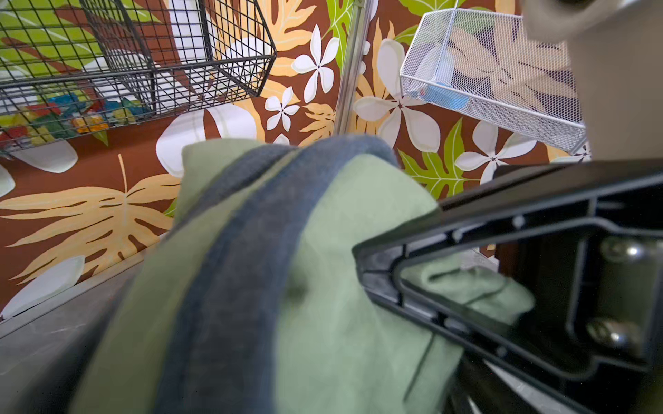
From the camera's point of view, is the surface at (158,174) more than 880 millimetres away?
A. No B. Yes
A
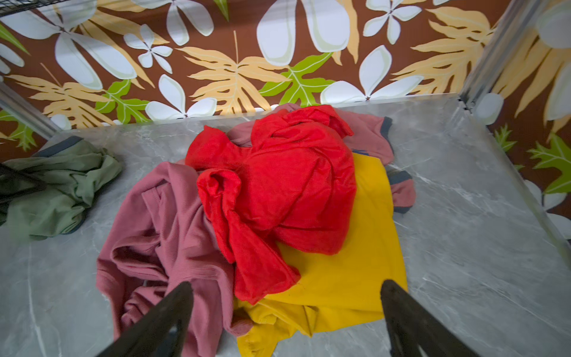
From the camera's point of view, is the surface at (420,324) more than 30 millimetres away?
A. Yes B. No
A
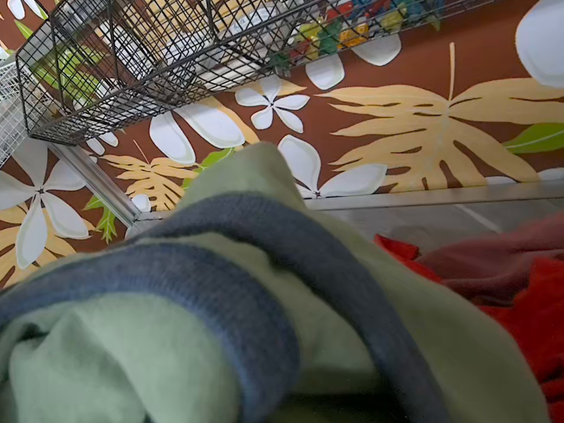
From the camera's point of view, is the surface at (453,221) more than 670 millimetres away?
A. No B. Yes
A
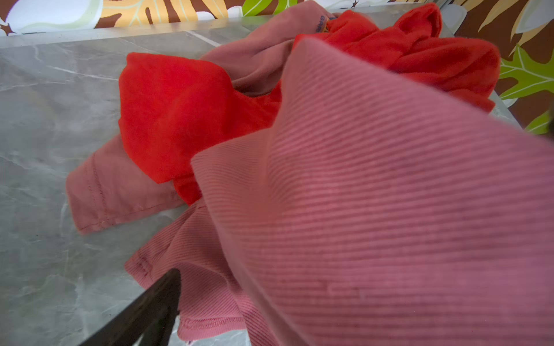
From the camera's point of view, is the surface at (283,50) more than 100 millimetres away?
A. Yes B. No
A
